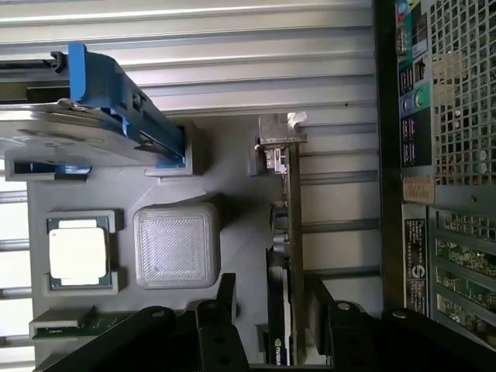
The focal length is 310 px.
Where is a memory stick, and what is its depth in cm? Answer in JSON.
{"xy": [87, 328], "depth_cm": 21.8}
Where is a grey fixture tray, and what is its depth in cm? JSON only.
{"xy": [233, 178], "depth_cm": 24.2}
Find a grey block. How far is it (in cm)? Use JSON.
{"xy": [177, 244], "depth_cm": 10.2}
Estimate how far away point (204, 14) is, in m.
0.25
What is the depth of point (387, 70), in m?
0.23
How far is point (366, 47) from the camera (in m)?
0.25
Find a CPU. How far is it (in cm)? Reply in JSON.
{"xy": [78, 256], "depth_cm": 22.5}
